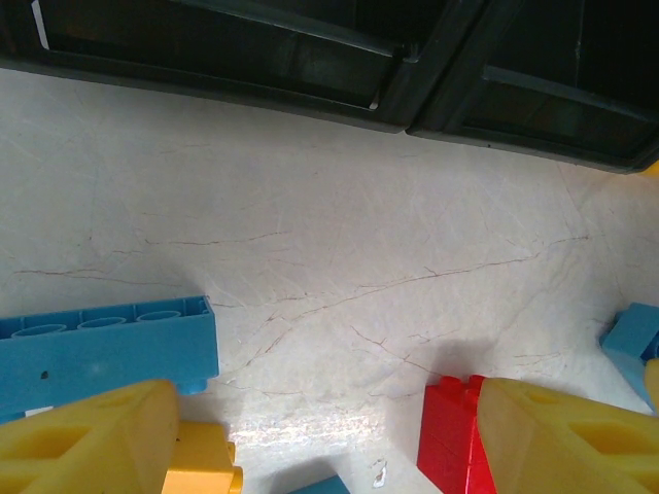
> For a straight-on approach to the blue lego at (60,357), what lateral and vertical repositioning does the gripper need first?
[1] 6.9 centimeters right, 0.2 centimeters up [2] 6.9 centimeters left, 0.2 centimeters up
2
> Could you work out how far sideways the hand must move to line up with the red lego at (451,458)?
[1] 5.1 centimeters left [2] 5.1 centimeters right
2
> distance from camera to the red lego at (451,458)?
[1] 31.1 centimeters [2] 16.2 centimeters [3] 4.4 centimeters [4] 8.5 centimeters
2
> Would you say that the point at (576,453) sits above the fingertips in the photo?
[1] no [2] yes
1
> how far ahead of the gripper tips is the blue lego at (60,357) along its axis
1.3 centimeters.
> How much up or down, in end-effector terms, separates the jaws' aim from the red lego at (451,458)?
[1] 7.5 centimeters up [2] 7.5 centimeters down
2
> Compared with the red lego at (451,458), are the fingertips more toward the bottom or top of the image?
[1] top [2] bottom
1
